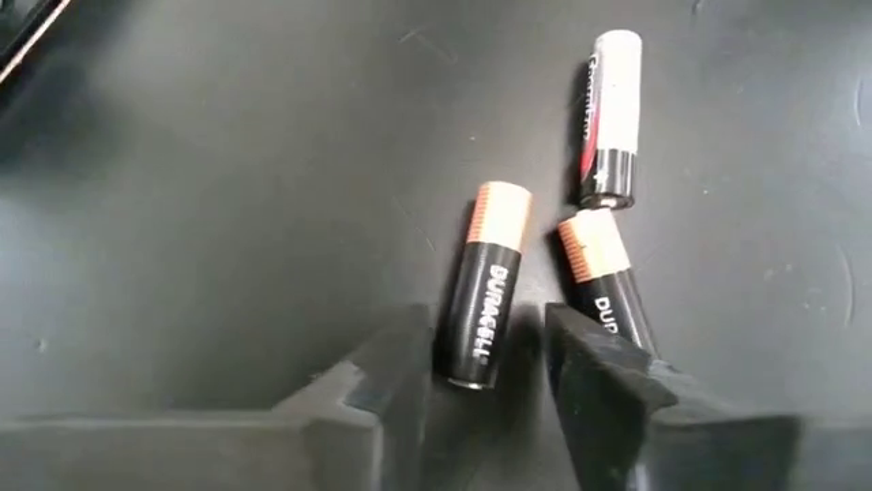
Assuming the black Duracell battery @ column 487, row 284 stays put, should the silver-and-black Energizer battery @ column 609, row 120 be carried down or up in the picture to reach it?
Down
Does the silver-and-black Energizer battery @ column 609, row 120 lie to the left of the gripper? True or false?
False
